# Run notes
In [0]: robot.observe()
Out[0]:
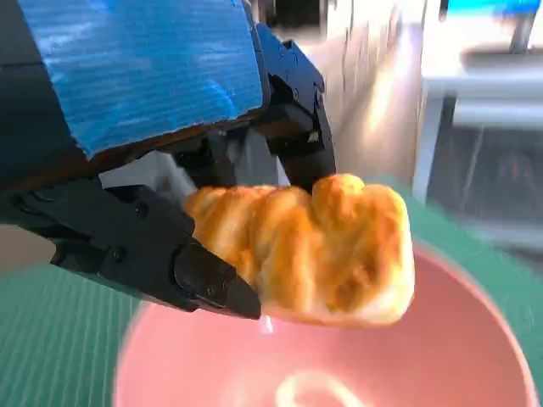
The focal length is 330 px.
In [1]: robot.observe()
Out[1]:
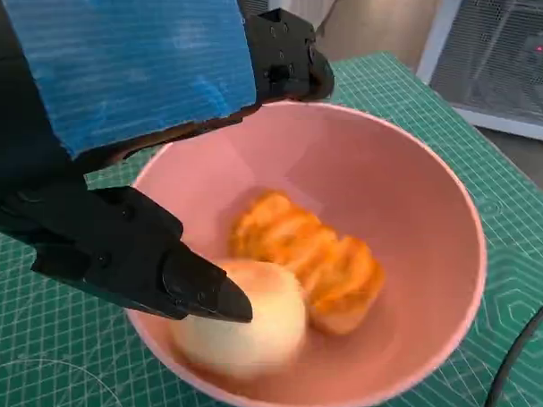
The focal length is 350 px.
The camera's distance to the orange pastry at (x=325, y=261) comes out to 21.5 centimeters.
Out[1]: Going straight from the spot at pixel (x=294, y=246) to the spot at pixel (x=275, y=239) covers 1.3 centimeters.
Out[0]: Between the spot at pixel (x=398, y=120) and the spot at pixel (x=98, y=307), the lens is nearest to the spot at pixel (x=98, y=307).
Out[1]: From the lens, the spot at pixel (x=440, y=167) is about 21.8 centimeters away.
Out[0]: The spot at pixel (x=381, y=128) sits 205.2 centimeters from the camera.
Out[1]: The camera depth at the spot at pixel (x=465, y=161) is 36.8 centimeters.
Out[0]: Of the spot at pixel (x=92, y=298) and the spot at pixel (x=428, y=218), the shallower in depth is the spot at pixel (x=92, y=298).
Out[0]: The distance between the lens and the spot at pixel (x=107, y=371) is 27.1 centimeters.
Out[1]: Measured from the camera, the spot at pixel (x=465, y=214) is 20.0 centimeters away.
